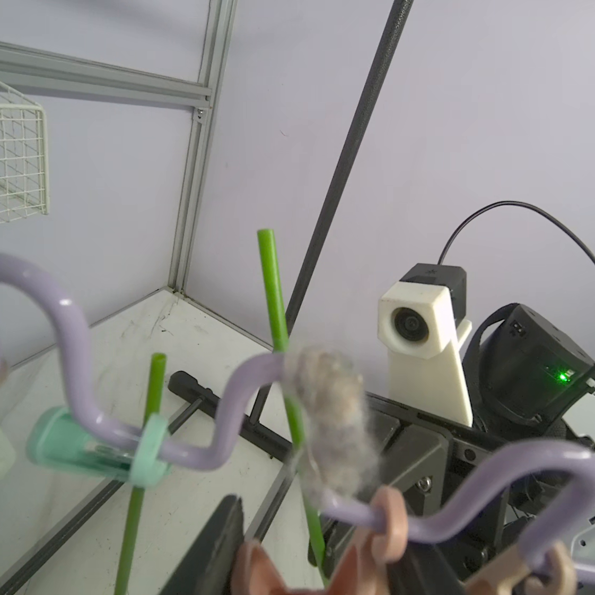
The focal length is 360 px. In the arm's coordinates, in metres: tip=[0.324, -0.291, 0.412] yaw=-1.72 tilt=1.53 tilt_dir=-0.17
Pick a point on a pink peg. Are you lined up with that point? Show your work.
Pink peg: at (305, 592)
Going straight down, the gripper lands: below the image
Offset right in the image ≈ -0.003 m
Offset up in the image ≈ -0.017 m (measured in the arm's xy plane; from this camera angle, the point appears above the landing spot)
Image right, in the arm's axes = (cos(yaw), sin(yaw)) = (cos(-1.72), sin(-1.72)) = (-0.149, -0.989)
Image up, in the arm's axes = (-sin(yaw), cos(yaw)) = (0.989, -0.149)
Move = offset right × image right + offset up × image up = -0.003 × (-0.149, -0.989) + (-0.017) × (0.989, -0.149) = (-0.016, 0.005) m
Goal = tip + move = (0.324, -0.291) + (-0.016, 0.005) = (0.308, -0.286) m
Length of the move = √((-0.016)² + 0.005²) = 0.017 m
Lined up (within 0.02 m)? 0.017 < 0.02, so yes
